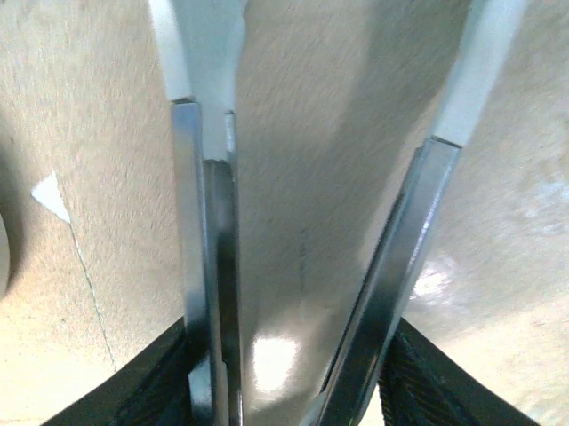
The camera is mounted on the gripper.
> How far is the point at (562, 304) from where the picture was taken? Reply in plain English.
The z-distance from the camera to the point at (562, 304) is 10.1 cm.
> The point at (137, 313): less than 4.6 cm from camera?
No
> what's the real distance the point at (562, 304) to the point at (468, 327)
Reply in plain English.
The point at (562, 304) and the point at (468, 327) sit about 2.8 cm from each other.
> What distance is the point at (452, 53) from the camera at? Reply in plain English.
The photo places the point at (452, 53) at a depth of 9.1 cm.
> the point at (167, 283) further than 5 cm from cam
Yes
